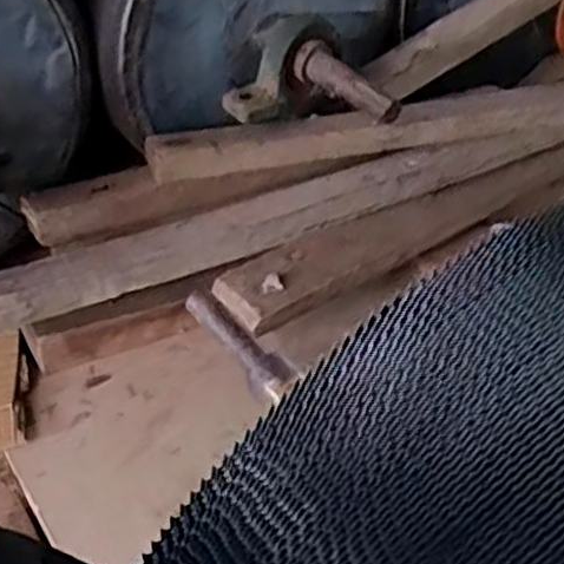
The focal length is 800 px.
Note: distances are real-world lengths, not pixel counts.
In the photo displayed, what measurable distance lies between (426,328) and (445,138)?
109.2cm

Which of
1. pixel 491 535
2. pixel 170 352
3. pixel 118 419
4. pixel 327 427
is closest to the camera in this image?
pixel 491 535

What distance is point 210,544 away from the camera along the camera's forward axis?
1.202 ft

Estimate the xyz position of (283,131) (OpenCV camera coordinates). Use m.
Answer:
(0.003, -0.249, 1.337)

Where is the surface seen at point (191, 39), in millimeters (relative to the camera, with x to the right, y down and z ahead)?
(-142, -381, 1265)

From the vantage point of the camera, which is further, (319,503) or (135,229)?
(135,229)

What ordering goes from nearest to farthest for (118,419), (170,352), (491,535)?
(491,535) < (118,419) < (170,352)

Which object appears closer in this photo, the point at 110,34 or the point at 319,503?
the point at 319,503

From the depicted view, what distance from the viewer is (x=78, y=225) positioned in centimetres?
123.1

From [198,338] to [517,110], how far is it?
27.97 inches

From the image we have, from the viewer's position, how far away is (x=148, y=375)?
1244 millimetres

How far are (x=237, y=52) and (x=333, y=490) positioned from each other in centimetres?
108.3

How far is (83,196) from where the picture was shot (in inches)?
48.14

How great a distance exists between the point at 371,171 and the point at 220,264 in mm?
328

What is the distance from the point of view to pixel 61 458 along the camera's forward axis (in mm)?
1122

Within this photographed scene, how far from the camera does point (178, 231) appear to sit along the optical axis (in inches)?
49.10

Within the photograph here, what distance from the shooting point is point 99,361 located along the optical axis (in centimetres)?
126.3

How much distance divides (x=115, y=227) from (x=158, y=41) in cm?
29.4

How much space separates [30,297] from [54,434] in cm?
20.3

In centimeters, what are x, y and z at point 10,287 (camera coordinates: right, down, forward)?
(-37.1, 0.7, 109.1)

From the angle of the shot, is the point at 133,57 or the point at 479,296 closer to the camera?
the point at 479,296

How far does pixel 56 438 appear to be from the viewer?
1.14 m

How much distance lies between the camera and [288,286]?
1214 mm
